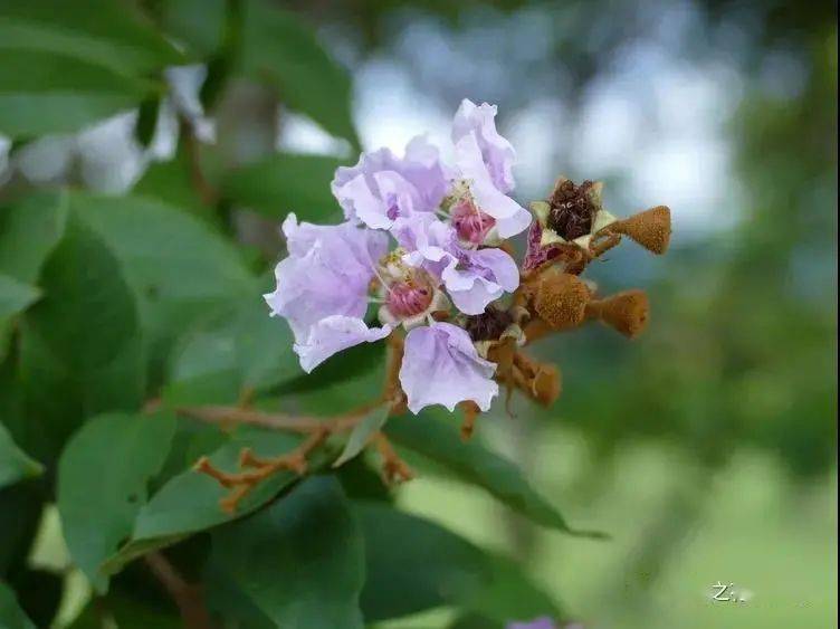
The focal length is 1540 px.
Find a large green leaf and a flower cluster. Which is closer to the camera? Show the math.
Large green leaf: at (79, 341), depth ≈ 28.3 cm
Flower cluster: at (452, 267), depth ≈ 21.6 cm
Comparison: 21.6 < 28.3
Closer: flower cluster
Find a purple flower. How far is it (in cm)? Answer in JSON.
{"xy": [326, 286], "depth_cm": 22.7}
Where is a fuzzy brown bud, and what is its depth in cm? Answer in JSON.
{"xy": [622, 312], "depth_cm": 22.4}
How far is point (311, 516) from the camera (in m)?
0.246
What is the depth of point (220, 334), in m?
0.283
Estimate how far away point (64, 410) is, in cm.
28.5
